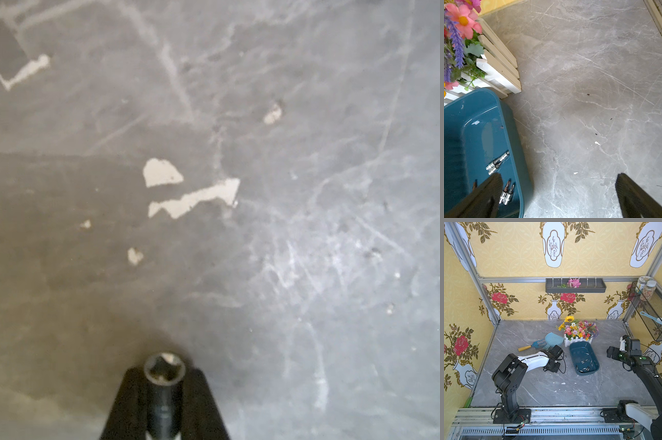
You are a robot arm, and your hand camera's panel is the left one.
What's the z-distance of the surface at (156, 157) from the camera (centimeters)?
8.3

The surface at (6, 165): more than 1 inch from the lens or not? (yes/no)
yes

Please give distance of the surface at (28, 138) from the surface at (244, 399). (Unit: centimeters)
9.0

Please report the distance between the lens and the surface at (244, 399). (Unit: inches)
4.1

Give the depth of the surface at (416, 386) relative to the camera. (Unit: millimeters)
114

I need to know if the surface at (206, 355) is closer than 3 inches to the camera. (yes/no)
no

